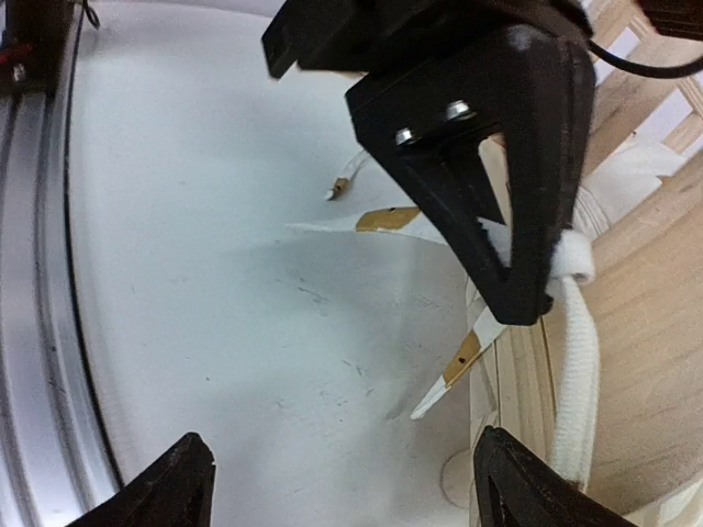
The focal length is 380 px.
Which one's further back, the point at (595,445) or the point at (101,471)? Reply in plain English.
Between the point at (101,471) and the point at (595,445), the one that lies farther from the camera is the point at (101,471).
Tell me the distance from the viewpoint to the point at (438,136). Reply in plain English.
Relative to the camera, the point at (438,136) sits at a depth of 104 mm.
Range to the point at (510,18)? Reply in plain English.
The point at (510,18) is at a depth of 63 mm.
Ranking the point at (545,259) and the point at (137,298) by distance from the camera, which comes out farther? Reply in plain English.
Of the point at (545,259) and the point at (137,298), the camera is farther from the point at (137,298).
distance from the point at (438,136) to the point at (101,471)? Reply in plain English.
The Euclidean distance from the point at (438,136) to the point at (101,471) measures 189 mm.
